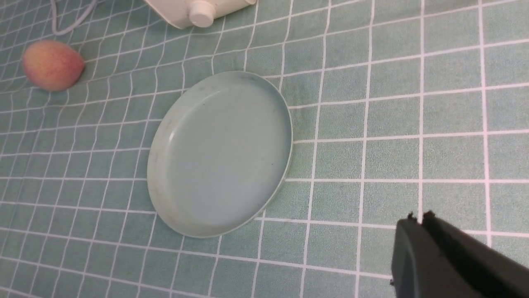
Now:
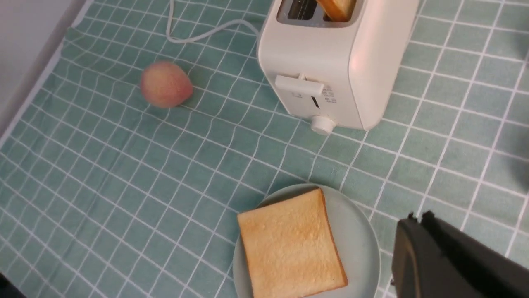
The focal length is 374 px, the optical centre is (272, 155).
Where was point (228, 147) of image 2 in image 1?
[130, 96]
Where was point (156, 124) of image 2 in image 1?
[57, 111]
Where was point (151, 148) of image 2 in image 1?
[58, 135]
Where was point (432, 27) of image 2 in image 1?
out of view
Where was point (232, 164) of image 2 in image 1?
[137, 108]
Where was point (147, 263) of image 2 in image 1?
[75, 244]
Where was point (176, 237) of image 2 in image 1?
[98, 204]
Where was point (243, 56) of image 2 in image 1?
[126, 12]
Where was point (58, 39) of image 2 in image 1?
out of view
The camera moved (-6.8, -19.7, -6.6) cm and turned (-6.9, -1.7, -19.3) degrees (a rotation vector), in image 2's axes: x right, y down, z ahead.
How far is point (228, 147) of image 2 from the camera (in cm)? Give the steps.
Match in image 1: (130, 96)
Lens distortion: small
With the camera's turn undone = (130, 96) rotated by (6.9, 1.7, 19.3) degrees = (173, 7)
Shift in y = 7 − 147 = -140 px
Pixels from centre = 7 − 155 = -148 px
Depth = (focal length × move down − pixels from centre × move ahead) / shift = (374 × (-19.7) − (-148) × (-6.6)) / (-140) = (-7367.8 − 976.8) / (-140) = -8344.6 / (-140) = 59.6 cm
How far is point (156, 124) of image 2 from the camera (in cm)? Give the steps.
Match in image 1: (57, 111)
Lens distortion: small
With the camera's turn undone = (57, 111) rotated by (6.9, 1.7, 19.3) degrees = (99, -2)
Shift in y = -2 − 124 = -126 px
Pixels from centre = -2 − 155 = -157 px
Depth = (focal length × move down − pixels from centre × move ahead) / shift = (374 × (-19.7) − (-157) × (-6.6)) / (-126) = (-7367.8 − 1036.2) / (-126) = -8404 / (-126) = 66.7 cm
